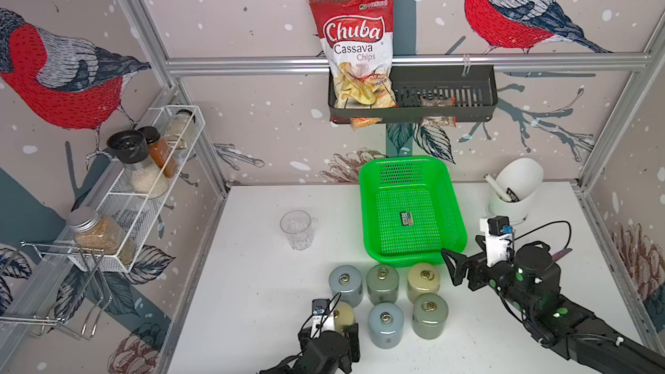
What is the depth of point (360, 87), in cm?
86.7
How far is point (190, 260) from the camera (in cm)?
110.6
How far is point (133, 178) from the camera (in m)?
0.753
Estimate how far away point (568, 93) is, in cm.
106.2
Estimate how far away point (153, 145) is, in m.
0.755
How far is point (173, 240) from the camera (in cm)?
100.7
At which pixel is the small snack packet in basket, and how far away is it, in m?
(436, 120), 0.905 m
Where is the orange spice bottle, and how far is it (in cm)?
(160, 151), 76.6 cm
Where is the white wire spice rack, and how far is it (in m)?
(125, 209), 0.756 m
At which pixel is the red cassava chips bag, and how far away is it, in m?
(358, 42), 0.831 m
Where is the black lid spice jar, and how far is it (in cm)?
(130, 146), 69.4 cm
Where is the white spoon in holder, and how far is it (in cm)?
(510, 194), 113.5 cm
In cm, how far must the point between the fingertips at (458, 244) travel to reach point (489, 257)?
10.8
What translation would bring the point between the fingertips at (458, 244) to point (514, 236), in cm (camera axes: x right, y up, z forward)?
7.2, 2.4, -13.6
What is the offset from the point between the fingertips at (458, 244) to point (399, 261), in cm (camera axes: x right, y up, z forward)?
-12.0, -5.1, 12.7
